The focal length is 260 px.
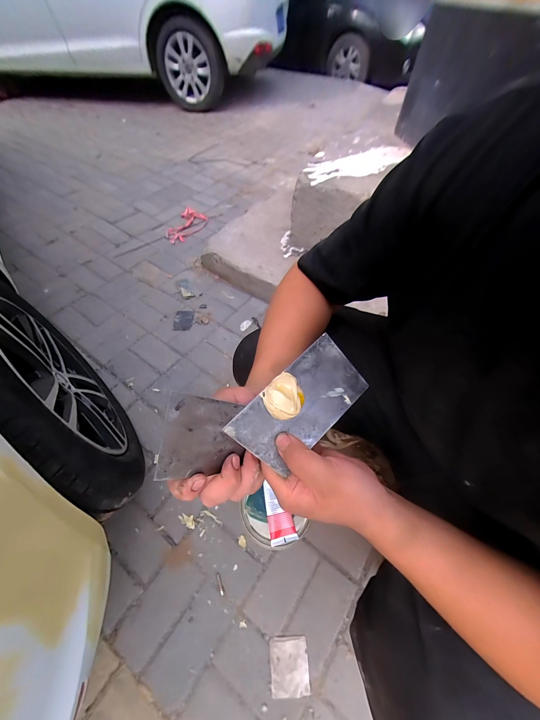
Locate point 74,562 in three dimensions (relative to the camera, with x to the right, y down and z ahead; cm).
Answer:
(-21.1, 21.9, 27.8)

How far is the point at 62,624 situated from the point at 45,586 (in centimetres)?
5.0

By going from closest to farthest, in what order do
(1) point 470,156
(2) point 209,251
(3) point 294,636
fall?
(1) point 470,156 < (3) point 294,636 < (2) point 209,251

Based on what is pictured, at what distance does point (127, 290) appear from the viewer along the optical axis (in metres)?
1.13

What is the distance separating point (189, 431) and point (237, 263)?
0.95 metres

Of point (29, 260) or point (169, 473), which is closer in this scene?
point (169, 473)

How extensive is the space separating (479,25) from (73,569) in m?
1.36

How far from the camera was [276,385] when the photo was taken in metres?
0.24

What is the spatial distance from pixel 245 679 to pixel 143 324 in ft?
3.38

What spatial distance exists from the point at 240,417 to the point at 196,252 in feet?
4.11

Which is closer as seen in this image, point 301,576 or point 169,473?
point 169,473

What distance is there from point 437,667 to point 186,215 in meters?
1.73

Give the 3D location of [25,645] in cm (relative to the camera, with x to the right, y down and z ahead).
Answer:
(-19.3, 22.6, 20.3)

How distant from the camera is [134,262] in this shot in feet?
3.98

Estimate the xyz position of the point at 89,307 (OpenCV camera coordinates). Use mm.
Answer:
(-758, -219, 1080)

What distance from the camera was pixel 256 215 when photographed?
1.24 metres

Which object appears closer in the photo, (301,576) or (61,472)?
(61,472)

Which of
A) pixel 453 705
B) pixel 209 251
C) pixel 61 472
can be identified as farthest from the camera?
pixel 209 251

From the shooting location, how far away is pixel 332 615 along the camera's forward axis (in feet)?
1.86

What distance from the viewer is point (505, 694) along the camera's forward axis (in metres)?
0.24

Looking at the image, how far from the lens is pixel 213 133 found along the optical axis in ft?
6.77

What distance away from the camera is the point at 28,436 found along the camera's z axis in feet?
1.07

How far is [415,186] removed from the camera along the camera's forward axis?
22.8 cm
